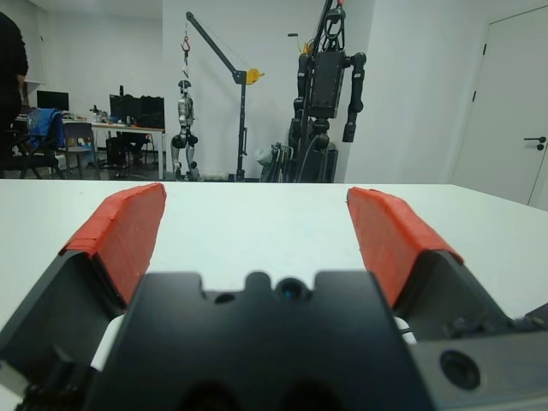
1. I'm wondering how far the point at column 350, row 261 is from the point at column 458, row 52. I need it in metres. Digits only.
2.81
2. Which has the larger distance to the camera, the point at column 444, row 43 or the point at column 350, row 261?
point at column 444, row 43
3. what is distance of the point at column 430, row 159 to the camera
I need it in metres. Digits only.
2.40
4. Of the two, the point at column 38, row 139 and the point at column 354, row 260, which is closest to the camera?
point at column 354, row 260
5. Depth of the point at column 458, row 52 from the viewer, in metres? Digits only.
2.14
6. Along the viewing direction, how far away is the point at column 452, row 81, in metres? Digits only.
2.20
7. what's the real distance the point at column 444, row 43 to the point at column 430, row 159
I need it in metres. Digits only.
0.97
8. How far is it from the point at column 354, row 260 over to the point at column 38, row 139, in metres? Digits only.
2.67
